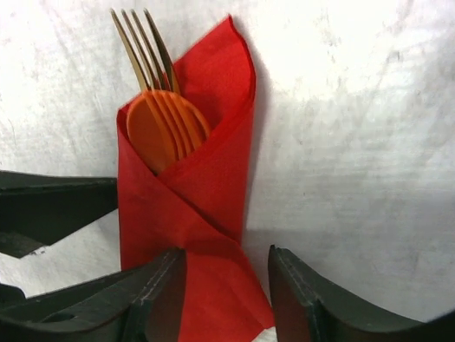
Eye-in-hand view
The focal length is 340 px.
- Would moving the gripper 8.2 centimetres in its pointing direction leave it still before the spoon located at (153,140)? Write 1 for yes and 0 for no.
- 0
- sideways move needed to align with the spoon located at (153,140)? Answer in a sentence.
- That's 2.9 centimetres left.
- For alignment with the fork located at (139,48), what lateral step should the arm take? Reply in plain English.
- 3.6 centimetres left to line up with the fork located at (139,48).
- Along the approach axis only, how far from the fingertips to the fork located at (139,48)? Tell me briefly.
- The fork located at (139,48): 6.5 centimetres.
